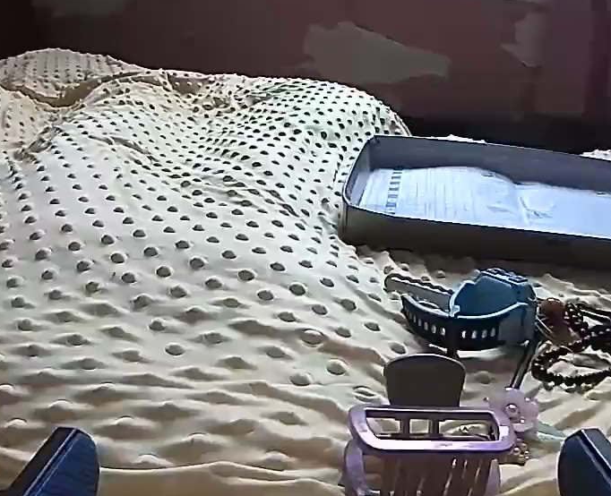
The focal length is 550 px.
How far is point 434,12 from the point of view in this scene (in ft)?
4.34

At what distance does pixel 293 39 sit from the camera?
55.59 inches

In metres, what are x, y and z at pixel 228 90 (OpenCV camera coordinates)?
(-0.126, -0.256, 0.871)

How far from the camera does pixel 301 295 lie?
322 mm

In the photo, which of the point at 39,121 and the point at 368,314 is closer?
the point at 368,314

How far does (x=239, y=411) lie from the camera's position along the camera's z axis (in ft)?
0.73

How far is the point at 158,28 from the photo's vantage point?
1454 millimetres

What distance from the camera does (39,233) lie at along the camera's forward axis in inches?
12.92

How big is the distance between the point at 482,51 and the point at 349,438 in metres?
1.33

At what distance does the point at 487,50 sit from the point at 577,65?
23.9cm

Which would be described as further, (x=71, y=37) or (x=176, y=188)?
(x=71, y=37)

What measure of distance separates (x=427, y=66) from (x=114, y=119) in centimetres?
99.6

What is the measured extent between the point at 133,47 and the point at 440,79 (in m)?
0.87

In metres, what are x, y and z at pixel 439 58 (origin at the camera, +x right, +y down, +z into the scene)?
(0.345, -0.499, 1.359)

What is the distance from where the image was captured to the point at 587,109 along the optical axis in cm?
124.9

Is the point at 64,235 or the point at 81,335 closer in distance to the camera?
the point at 81,335

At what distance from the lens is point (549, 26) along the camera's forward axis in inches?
48.48
